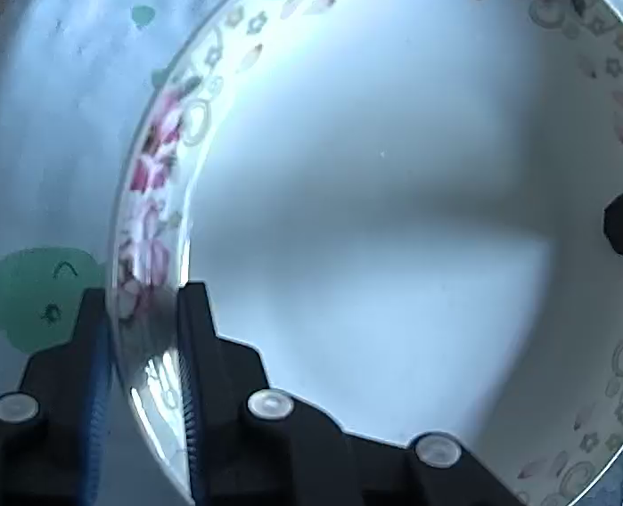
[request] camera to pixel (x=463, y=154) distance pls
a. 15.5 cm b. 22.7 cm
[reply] a.
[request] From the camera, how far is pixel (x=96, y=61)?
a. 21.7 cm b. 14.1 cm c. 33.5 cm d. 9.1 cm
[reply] a.
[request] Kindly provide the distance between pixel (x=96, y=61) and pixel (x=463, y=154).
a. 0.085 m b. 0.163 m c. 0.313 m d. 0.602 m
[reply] b.
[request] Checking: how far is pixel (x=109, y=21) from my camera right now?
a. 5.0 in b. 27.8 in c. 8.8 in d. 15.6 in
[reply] c.
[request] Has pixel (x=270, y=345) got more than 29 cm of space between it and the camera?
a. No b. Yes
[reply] a.
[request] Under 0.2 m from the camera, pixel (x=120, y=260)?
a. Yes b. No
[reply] a.
